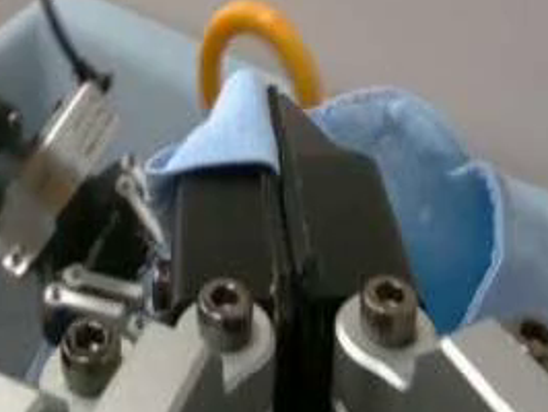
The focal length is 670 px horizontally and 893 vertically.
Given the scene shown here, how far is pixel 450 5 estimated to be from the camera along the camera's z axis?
31.84 inches

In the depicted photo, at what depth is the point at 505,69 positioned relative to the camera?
0.787 metres

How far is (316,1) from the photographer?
932 mm

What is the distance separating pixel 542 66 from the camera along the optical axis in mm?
759
